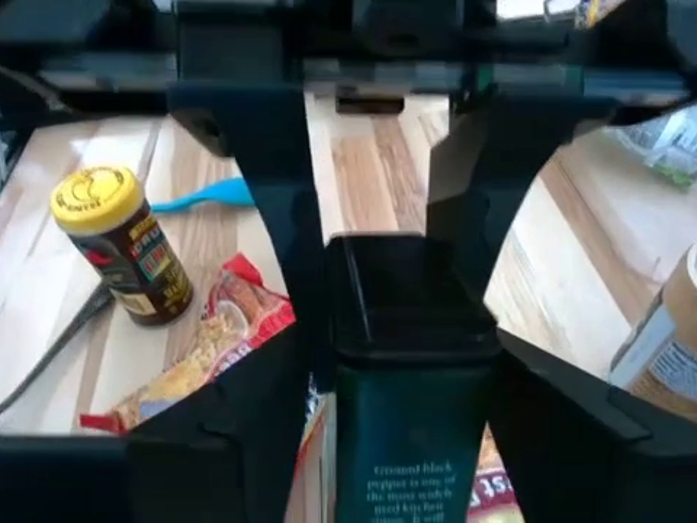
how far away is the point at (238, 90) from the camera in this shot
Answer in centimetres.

about 9.6 cm

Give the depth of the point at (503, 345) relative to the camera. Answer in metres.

about 0.091 m

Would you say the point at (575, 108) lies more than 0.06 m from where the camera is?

yes

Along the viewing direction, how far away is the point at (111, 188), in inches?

about 10.5 in

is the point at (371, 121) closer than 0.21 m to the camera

no

